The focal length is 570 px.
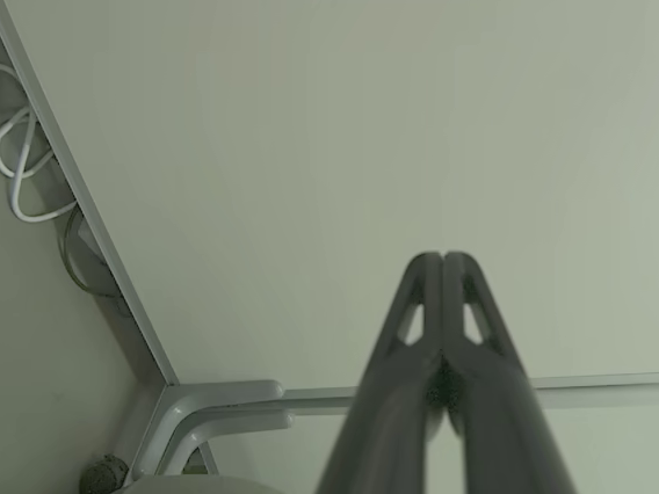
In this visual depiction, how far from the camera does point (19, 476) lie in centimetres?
75.3

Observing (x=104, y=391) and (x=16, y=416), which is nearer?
(x=16, y=416)

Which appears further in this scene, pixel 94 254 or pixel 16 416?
pixel 94 254

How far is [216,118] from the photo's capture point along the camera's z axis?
2.219 feet

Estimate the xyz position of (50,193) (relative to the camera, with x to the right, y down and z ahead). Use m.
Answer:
(-0.355, -0.072, 0.821)

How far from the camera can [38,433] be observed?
78.7cm

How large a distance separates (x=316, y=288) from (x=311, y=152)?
209mm

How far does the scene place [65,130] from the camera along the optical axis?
720 mm

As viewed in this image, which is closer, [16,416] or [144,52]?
[144,52]

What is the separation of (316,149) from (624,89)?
357 millimetres

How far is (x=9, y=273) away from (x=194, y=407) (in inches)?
13.80

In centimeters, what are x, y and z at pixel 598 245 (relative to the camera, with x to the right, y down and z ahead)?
(34.7, -0.2, 69.3)

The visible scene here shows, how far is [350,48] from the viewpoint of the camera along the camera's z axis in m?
0.600

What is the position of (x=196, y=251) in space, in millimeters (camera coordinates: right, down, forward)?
(-169, 4, 799)

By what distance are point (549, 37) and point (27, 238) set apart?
667 mm

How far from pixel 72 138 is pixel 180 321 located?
29.5 centimetres

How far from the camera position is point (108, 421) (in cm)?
92.7

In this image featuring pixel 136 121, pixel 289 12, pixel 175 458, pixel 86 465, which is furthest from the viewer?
pixel 175 458

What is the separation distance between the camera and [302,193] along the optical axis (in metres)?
0.718

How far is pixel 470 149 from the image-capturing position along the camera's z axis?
64.4 cm

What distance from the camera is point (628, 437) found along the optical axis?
0.876 metres

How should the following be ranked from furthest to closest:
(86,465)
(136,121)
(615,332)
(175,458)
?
(175,458), (86,465), (615,332), (136,121)

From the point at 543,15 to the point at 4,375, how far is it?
725 mm
